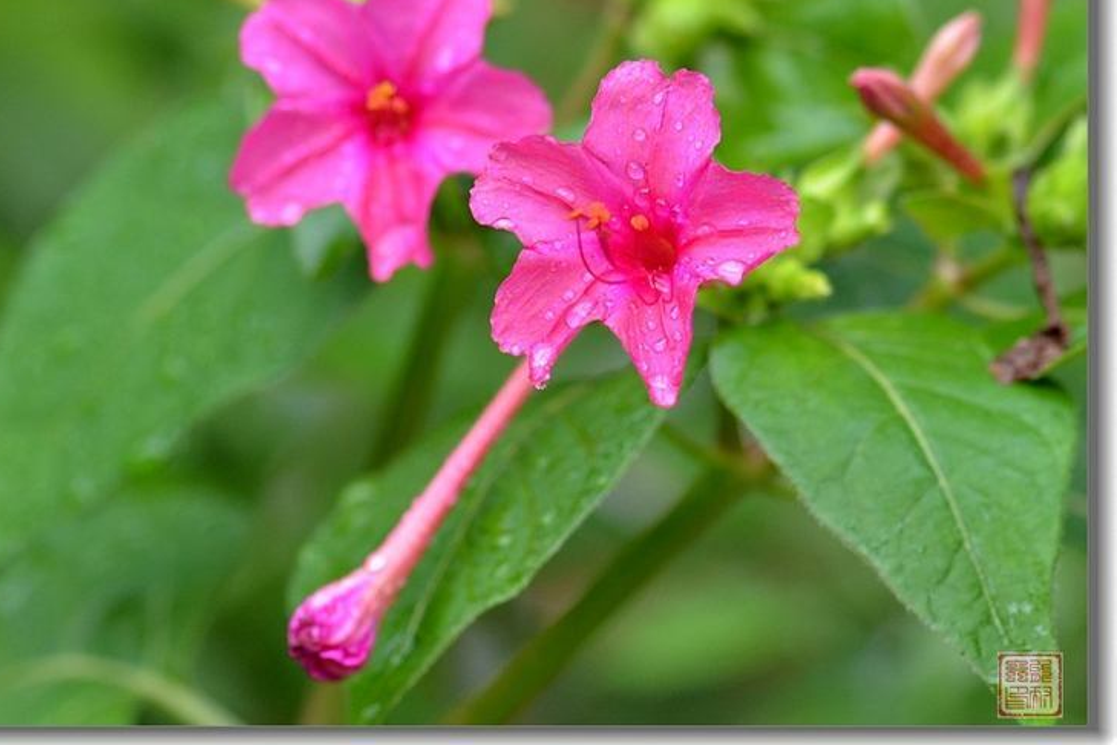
depth of the long pink floral tube at pixel (389, 566)
Reply in plain English. Roughly 250 millimetres from the viewpoint.
Does the camera see the green leaf at pixel (126, 333) at a greater distance than the pink four o'clock flower at pixel (627, 224)? yes
How far would I have to move to get from the green leaf at pixel (126, 333) to pixel (1041, 567) in a straight line? Reply in plain English. About 101 millimetres, straight-line.
What's the camera's distance to pixel (1041, 567)? Reply in plain English. I'd estimate 240 millimetres.
At what distance from the camera does pixel (1008, 549) appear? Reply in plain English. Roughly 241 millimetres from the viewpoint.
Measure how far the pink four o'clock flower at pixel (627, 224) and the long pink floral tube at pixel (389, 566) are from each other. Reply in plain English. 36 millimetres or so.
